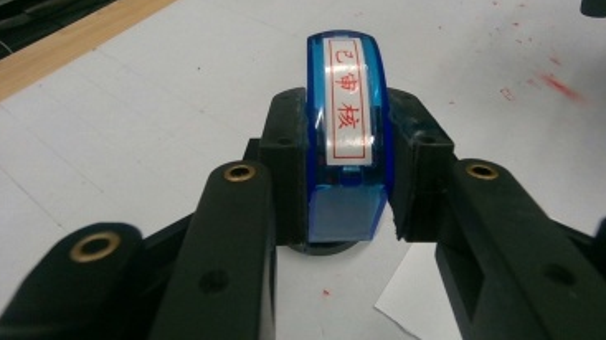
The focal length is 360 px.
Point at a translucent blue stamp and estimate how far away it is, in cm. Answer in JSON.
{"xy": [349, 157], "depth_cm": 9.6}
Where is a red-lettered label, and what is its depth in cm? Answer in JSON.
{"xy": [349, 134], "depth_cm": 9.7}
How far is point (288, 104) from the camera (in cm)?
10.3
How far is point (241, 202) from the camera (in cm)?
6.8
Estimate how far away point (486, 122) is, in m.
0.27
